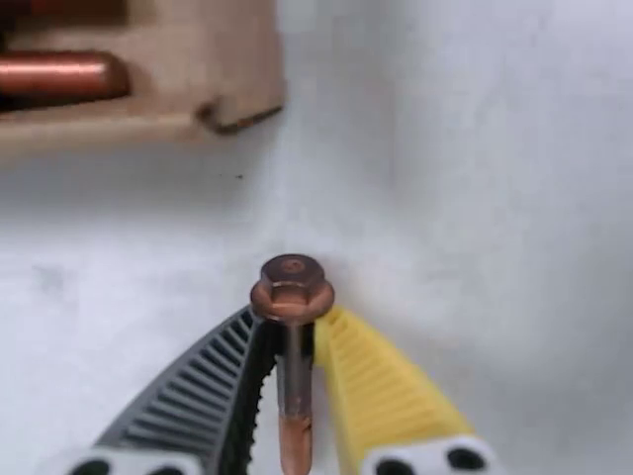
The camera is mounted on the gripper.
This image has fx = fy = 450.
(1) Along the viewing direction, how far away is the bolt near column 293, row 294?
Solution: Approximately 0.110 m
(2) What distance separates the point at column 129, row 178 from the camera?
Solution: Approximately 0.123 m
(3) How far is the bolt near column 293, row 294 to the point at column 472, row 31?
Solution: Approximately 0.073 m
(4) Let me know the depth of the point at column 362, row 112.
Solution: Approximately 0.108 m
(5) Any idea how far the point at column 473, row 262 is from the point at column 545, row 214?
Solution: Approximately 0.021 m
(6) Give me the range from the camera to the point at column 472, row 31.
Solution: Approximately 0.099 m
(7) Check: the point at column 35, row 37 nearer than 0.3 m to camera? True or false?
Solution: True
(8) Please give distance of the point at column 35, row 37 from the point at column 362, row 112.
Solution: Approximately 0.079 m
